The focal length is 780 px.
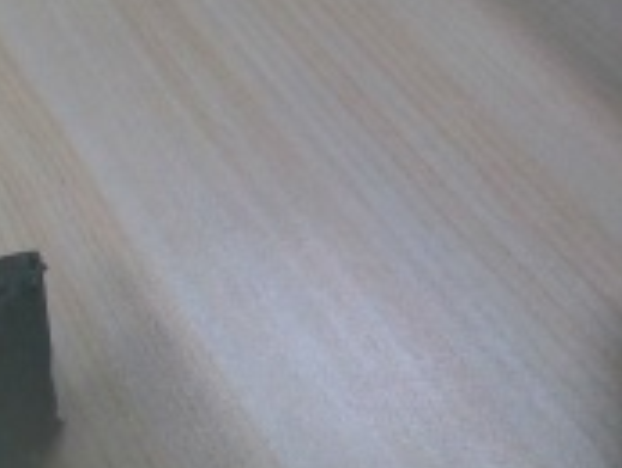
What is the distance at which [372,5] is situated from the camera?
0.16 meters

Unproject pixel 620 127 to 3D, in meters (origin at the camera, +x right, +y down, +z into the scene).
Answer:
(0.057, -0.019, 0.145)

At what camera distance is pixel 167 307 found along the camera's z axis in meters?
0.12

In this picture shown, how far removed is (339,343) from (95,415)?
0.04 metres

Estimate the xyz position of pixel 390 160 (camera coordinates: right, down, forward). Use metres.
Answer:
(0.014, -0.013, 0.140)

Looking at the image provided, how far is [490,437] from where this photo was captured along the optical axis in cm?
11.5

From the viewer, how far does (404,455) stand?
11.4 cm

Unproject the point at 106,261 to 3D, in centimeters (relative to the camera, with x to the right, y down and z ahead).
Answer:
(-3.4, 0.5, 12.9)

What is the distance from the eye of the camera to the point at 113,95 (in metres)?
0.15

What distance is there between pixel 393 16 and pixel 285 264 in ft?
0.20

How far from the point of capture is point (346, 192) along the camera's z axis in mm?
137

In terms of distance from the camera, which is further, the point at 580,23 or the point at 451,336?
the point at 580,23

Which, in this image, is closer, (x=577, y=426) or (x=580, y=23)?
(x=577, y=426)

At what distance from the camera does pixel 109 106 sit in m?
0.14

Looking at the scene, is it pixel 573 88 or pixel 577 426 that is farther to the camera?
pixel 573 88

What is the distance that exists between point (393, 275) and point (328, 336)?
1.5 cm

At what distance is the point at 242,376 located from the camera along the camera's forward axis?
0.12 meters

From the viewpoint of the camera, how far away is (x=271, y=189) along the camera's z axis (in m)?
0.14
